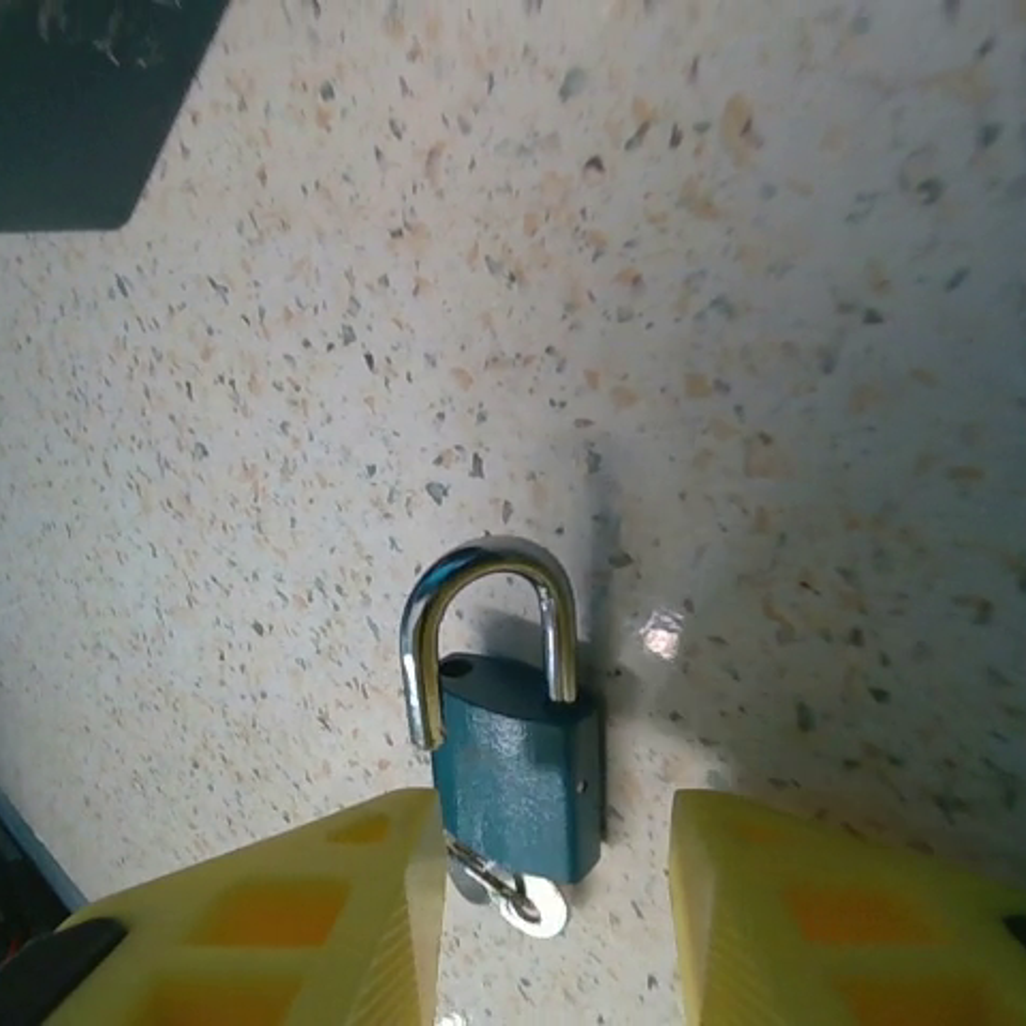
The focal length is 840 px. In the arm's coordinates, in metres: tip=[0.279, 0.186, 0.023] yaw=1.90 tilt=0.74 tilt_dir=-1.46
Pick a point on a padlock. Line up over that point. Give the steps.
Padlock: pixel (520, 770)
Going straight down, the gripper lands at: (623, 781)
Gap right in the picture ≈ -0.011 m
Gap up in the picture ≈ -0.001 m
Picture right, in the arm's axes = (cos(yaw), sin(yaw)) = (cos(1.90), sin(1.90)) = (-0.323, 0.946)
Picture up, in the arm's axes = (-sin(yaw), cos(yaw)) = (-0.946, -0.323)
Move = gap right × picture right + gap up × picture up = -0.011 × (-0.323, 0.946) + (-0.001) × (-0.946, -0.323) = (0.004, -0.010) m
Target = tip + move = (0.279, 0.186) + (0.004, -0.010) = (0.283, 0.176) m
Distance to move = √(0.004² + (-0.010)²) = 0.011 m
Lined up before the move (within 0.02 m)? 0.011 < 0.02, so yes
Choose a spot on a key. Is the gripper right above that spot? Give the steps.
Key: pixel (524, 898)
Going straight down, the gripper lands at: (623, 781)
Gap right in the picture ≈ -0.016 m
Gap up in the picture ≈ -0.026 m
Picture right, in the arm's axes = (cos(yaw), sin(yaw)) = (cos(1.90), sin(1.90)) = (-0.323, 0.946)
Picture up, in the arm's axes = (-sin(yaw), cos(yaw)) = (-0.946, -0.323)
Move = gap right × picture right + gap up × picture up = -0.016 × (-0.323, 0.946) + (-0.026) × (-0.946, -0.323) = (0.030, -0.007) m
Target = tip + move = (0.279, 0.186) + (0.030, -0.007) = (0.309, 0.179) m
Distance to move = √(0.030² + (-0.007)²) = 0.031 m
Lined up (within 0.02 m)? 0.031 ≥ 0.02, so no
